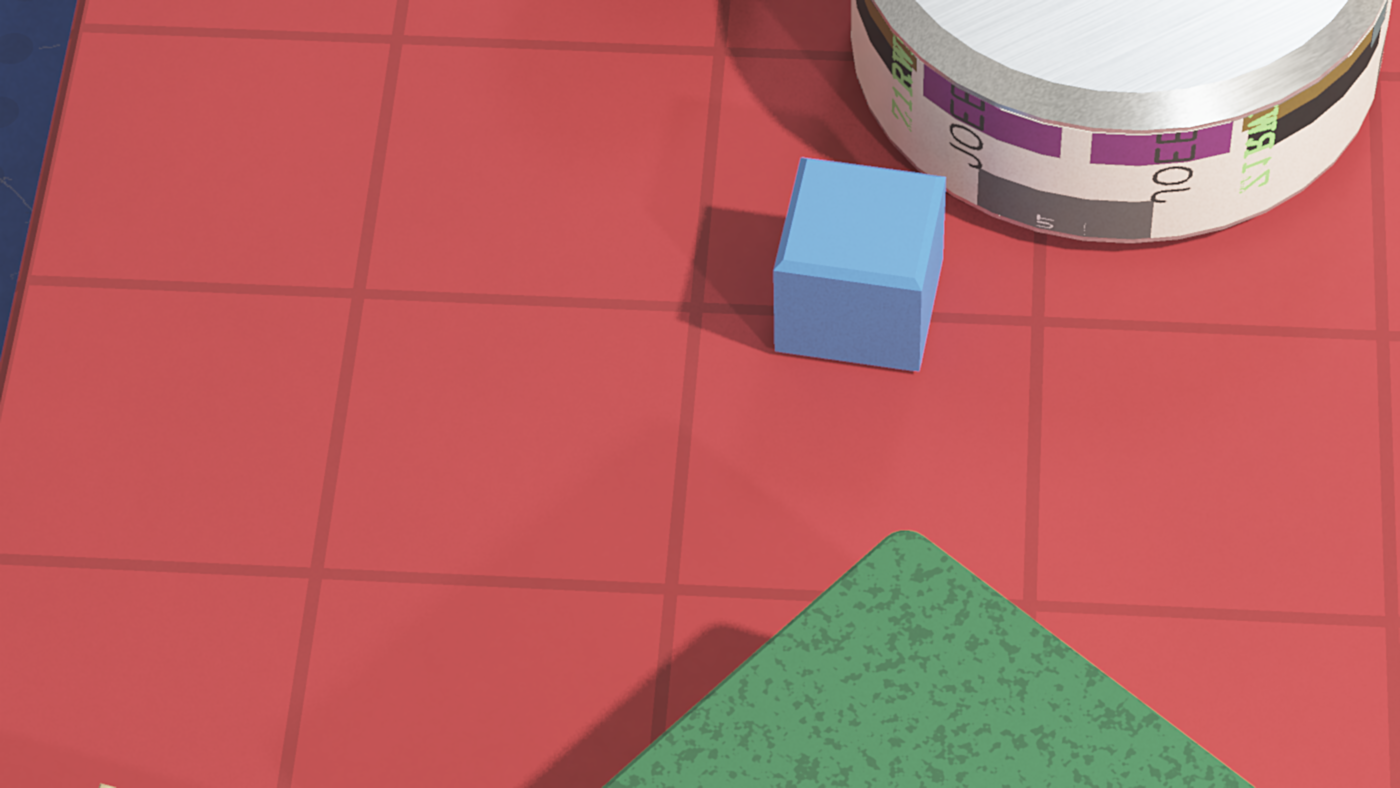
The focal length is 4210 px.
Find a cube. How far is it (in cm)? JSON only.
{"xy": [859, 264], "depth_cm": 62.8}
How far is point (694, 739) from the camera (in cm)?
56.1
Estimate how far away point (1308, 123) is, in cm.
64.5
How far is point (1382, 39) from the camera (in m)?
0.657
